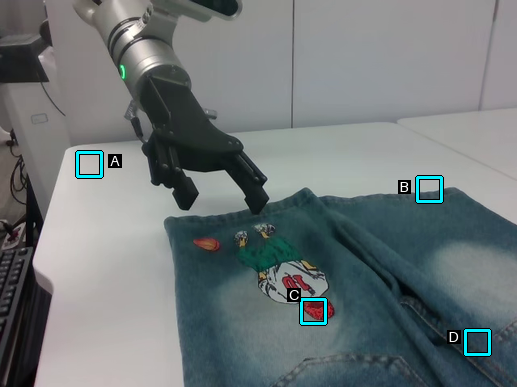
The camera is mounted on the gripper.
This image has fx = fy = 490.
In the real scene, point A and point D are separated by 59.1 cm, point to point.
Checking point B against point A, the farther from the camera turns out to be point A.
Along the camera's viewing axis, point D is 32.5 cm out.
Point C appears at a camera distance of 39.7 cm.
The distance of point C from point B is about 30.6 cm.
